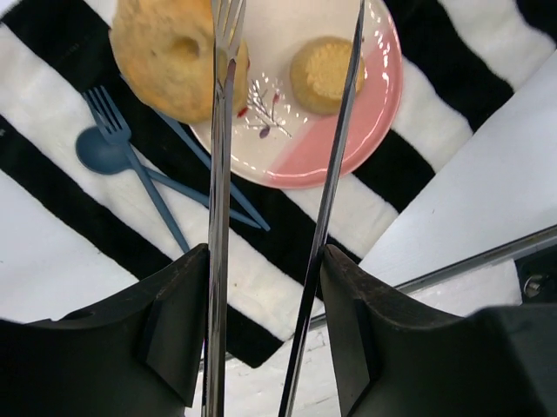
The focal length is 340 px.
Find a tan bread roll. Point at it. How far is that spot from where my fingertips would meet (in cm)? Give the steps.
Where the fingertips would meet: pixel (267, 250), depth ≈ 14.9 cm
Tan bread roll: pixel (319, 64), depth ≈ 27.8 cm
Ahead = object depth − fingertip depth = 27.8 − 14.9 = 12.9 cm
Right of the fingertips ≈ 3.8 cm
Down from the fingertips ≈ -13.8 cm
Straight-line distance = √(ahead² + right² + down²) = √(12.9² + 3.8² + (-13.8)²) = 19.3 cm
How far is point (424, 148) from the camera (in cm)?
34.6
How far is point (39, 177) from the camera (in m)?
0.29
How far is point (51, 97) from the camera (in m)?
0.28
